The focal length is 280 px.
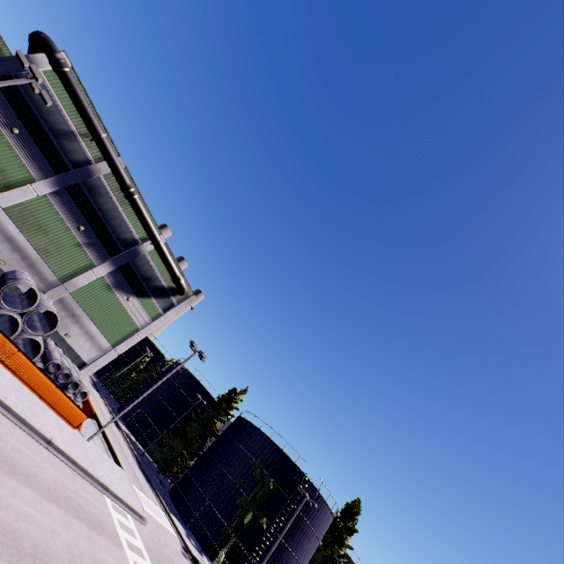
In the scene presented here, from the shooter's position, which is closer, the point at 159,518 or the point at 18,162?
the point at 18,162

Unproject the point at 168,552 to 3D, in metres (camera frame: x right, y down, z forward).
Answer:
(-7.97, 19.02, 19.86)

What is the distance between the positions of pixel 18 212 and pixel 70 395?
15.0 m

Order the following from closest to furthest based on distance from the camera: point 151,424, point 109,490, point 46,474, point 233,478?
point 46,474 < point 109,490 < point 233,478 < point 151,424

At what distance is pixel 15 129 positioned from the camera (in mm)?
21312

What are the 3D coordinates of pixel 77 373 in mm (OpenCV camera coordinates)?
(-17950, 8025, 24812)

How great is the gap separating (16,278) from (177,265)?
1458cm

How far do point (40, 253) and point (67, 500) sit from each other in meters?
19.7

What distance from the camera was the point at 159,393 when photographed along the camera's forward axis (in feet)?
160

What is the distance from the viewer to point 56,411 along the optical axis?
18.6 meters

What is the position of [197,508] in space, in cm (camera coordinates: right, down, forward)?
(-940, 2524, 3148)

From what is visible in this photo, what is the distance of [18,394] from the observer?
50.6 feet

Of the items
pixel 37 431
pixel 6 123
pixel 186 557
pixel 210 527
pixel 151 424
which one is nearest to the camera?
pixel 37 431

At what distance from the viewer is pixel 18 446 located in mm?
12273

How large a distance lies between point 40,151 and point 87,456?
23.3 m

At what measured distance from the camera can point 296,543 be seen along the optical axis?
104 feet

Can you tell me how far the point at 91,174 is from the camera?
25.1 m

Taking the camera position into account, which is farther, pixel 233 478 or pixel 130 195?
pixel 233 478

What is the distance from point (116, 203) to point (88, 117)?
7082 mm

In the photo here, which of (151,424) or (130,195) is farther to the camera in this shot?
(151,424)

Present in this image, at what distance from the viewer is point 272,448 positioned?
35.2 m

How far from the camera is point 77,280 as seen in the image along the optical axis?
25688mm

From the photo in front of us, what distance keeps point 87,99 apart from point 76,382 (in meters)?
23.6
